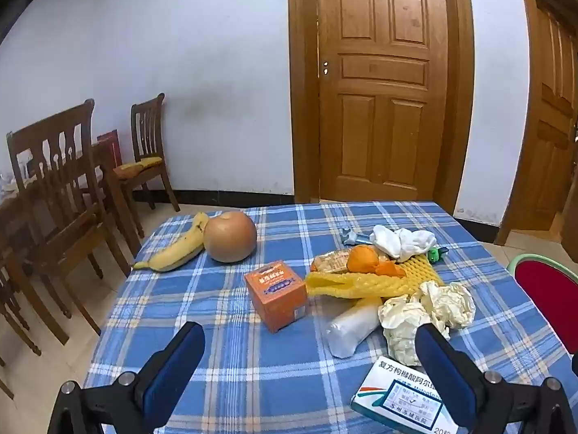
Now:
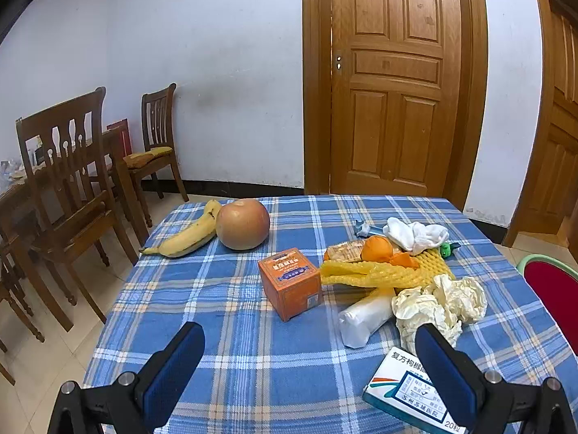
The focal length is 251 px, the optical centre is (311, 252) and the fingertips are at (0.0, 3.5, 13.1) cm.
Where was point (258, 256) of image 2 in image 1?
[246, 268]
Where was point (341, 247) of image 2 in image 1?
[328, 256]
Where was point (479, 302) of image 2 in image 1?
[467, 307]
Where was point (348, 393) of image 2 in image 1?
[337, 402]
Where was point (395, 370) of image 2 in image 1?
[382, 379]
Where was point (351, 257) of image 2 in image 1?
[338, 267]
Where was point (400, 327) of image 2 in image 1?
[387, 336]
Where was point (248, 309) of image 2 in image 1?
[237, 322]
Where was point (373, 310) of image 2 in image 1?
[359, 320]
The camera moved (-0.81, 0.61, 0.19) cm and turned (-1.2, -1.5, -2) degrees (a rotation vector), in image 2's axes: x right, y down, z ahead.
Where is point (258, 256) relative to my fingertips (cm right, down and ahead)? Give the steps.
Same point in image 1: (246, 268)
Lens distortion: small
With the camera's turn undone = (246, 268) rotated by (1.2, 1.5, 2) degrees = (253, 260)
Parallax in x = 253 − 258 = -5 px, too small to triangulate
Depth ≈ 31.4 cm
Right of the camera ≈ -6.8 cm
Down from the camera ≈ 0.5 cm
Offset = (right, down, depth) − fingertips = (-6.8, 0.5, 31.4) − (0.0, 3.5, 13.1) = (-6.8, -3.0, 18.3) cm
If I closed now, would that point be between the fingertips? no
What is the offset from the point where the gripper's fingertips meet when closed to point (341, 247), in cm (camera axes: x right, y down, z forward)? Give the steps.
Same point in image 1: (328, 256)
Lens distortion: small
With the camera's turn undone = (328, 256) rotated by (1.2, 1.5, 2) degrees = (335, 251)
Parallax in x = 335 − 341 = -6 px, too small to triangulate
Depth ≈ 30.7 cm
Right of the camera = (x − centre x) × depth / focal length = (341 − 311) × 30.7 / 251 = 3.7 cm
Down from the camera = (y − centre y) × depth / focal length = (247 − 252) × 30.7 / 251 = -0.6 cm
Offset = (right, down, depth) − fingertips = (3.7, -0.6, 30.7) − (0.0, 3.5, 13.1) = (3.7, -4.1, 17.6) cm
If I closed now, would that point be between the fingertips? no
